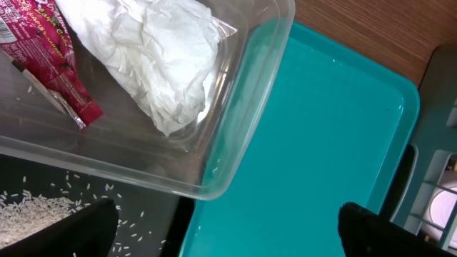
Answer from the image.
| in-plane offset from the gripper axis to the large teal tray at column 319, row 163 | right: 13.4 centimeters, then down: 12.5 centimeters |
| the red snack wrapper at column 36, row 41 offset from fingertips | left: 16.2 centimeters, then up: 5.3 centimeters, then forward: 13.4 centimeters |
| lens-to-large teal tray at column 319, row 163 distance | 34.3 centimeters |
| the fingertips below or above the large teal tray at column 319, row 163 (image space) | below |
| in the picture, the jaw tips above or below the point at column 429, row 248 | above |
